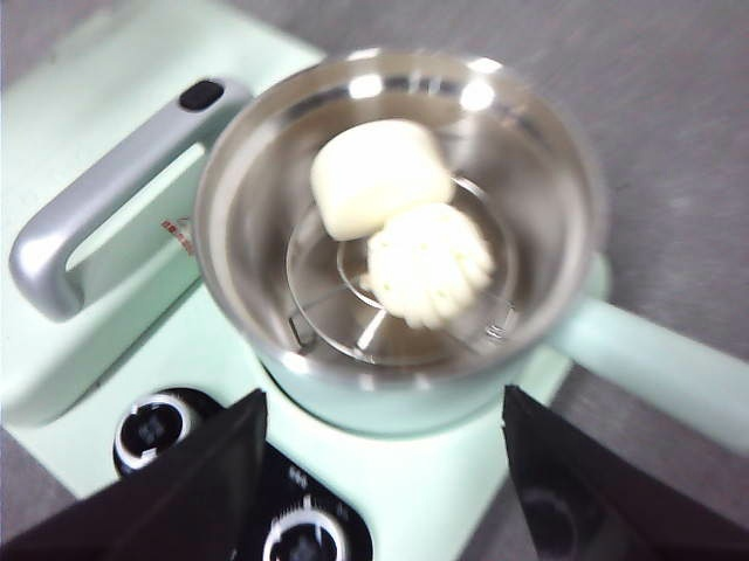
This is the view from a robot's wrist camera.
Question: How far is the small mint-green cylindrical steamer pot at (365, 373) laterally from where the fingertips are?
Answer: left 0.7 cm

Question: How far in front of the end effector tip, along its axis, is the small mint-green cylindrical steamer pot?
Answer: 4.6 cm

